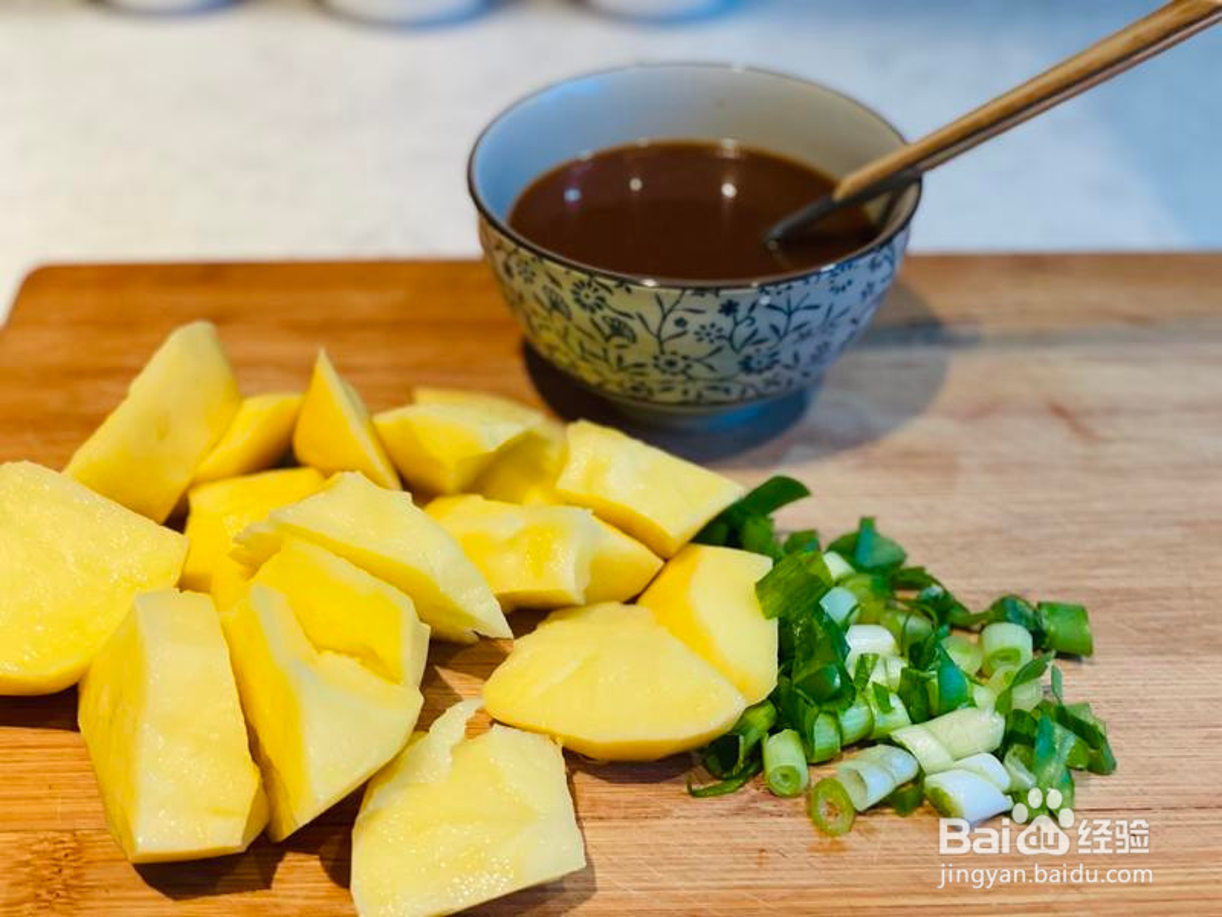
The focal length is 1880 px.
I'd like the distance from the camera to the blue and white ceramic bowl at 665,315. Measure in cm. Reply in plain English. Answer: The blue and white ceramic bowl at 665,315 sits about 41.4 cm away.
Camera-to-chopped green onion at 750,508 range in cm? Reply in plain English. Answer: Somewhere near 41.3 cm.
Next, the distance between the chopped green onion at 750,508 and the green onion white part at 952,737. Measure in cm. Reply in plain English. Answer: Just about 7.1 cm.
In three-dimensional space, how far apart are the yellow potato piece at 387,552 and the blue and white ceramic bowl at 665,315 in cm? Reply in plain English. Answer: Best guess: 8.6 cm.
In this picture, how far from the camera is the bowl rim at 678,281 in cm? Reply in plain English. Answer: Maybe 41.0 cm.
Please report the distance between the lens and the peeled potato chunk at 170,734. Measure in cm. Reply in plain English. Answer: About 34.7 cm.
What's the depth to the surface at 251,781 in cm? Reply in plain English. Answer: It's roughly 34.7 cm from the lens.
